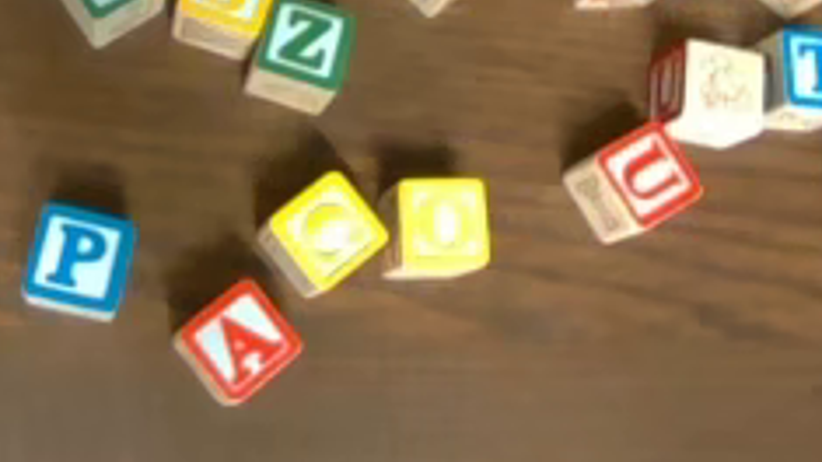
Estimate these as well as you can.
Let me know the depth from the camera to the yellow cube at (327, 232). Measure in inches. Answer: 14.6 in
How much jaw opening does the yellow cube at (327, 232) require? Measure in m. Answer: 0.036 m
